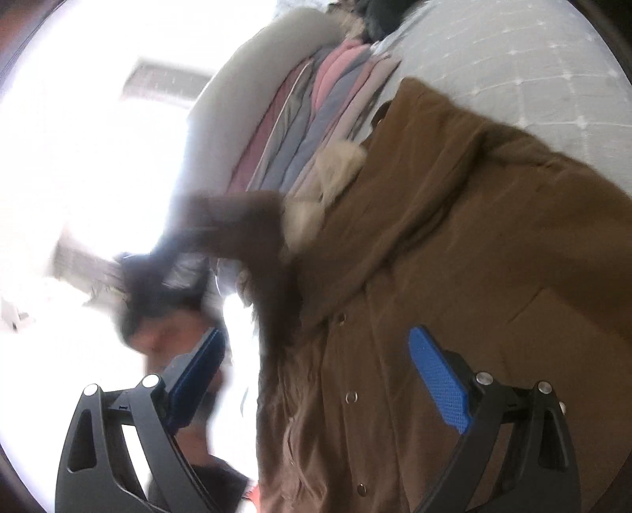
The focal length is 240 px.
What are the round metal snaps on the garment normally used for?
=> They are normally used to fasten the garment closed.
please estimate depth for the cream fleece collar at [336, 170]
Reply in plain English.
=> The distance between the lens and the cream fleece collar at [336, 170] is 43.5 cm.
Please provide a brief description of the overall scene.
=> A brown garment with metal snap buttons is spread out on a pale grey surface with a white grid pattern, and folded textiles in pink, grey and blue-grey tones lie beyond it. A blurred person appears on the left against a very bright background. The two gripper fingers, fitted with blue pads, are visible at the bottom of the image.
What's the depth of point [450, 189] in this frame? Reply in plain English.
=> In camera coordinates, point [450, 189] has a depth of 21.8 cm.
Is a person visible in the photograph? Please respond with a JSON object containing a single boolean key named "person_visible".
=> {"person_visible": true}
